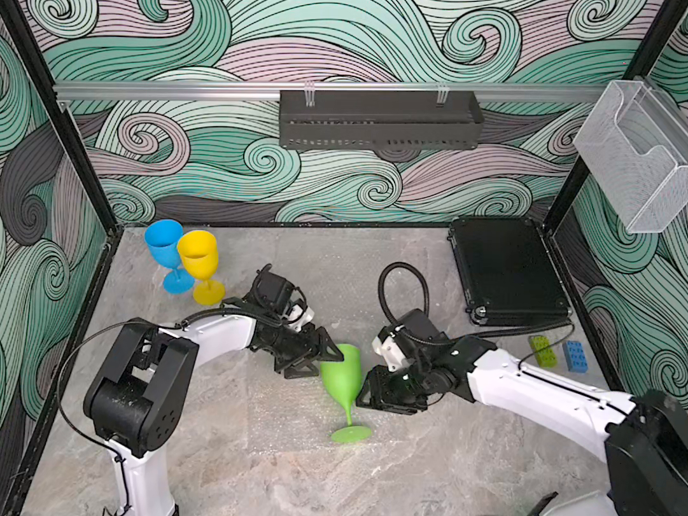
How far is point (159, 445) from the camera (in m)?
0.527
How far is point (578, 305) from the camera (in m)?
1.141
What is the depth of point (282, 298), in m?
0.818
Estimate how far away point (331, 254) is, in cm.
116.6
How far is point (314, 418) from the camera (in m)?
0.898
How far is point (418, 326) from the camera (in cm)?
68.8
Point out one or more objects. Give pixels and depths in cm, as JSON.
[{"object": "yellow plastic wine glass", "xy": [198, 249], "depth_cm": 102.0}, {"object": "blue plastic wine glass", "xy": [163, 237], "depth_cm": 99.2}]
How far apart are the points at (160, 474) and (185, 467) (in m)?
0.267
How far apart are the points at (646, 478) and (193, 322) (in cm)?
50.3
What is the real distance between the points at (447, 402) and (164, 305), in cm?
65.7
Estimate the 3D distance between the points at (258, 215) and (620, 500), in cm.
98.1
